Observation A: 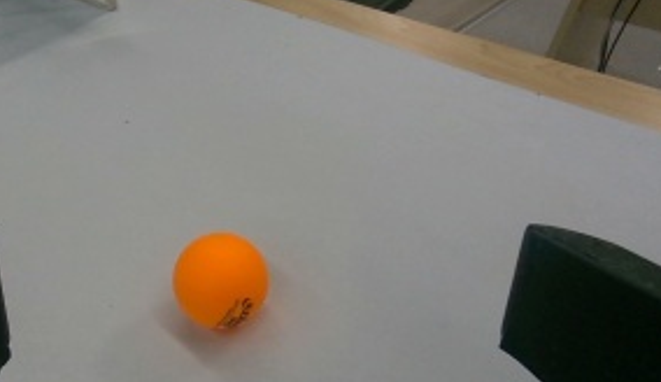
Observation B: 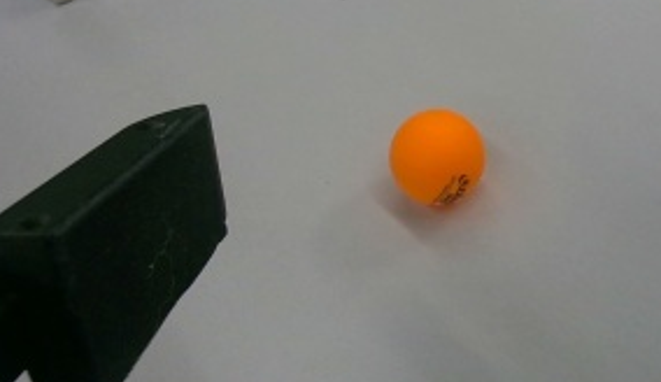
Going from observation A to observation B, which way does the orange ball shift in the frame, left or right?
right
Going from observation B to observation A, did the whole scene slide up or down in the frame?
down
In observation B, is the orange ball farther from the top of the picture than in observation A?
no
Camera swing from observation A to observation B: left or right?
left
